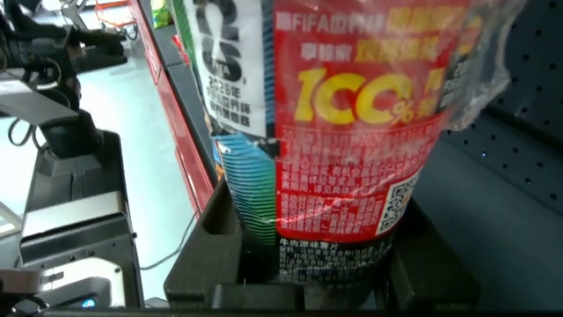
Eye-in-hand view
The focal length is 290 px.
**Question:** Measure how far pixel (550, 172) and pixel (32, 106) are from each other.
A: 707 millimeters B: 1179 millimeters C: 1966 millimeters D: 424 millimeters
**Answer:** A

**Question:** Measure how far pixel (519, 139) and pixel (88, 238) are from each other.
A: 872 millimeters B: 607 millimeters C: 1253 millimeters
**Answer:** B

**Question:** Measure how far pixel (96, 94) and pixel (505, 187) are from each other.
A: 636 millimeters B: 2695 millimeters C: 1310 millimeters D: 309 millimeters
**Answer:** B

